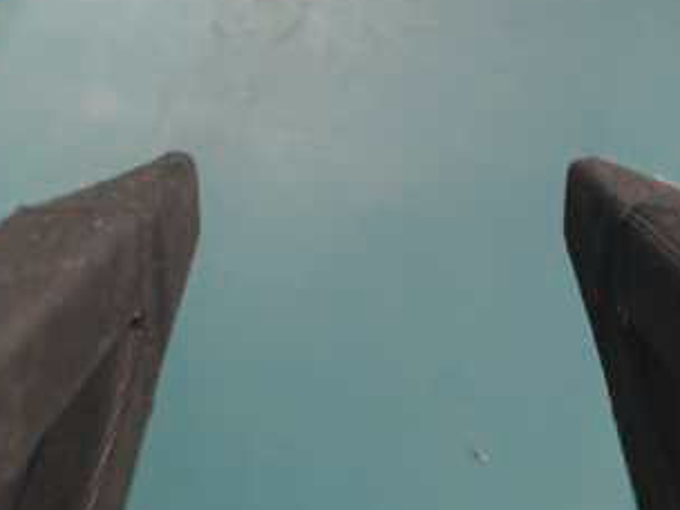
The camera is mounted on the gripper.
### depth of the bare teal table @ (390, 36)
30.1 cm

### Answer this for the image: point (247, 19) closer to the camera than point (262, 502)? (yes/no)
no

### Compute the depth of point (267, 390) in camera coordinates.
26.1 cm

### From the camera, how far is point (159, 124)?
28.9 cm

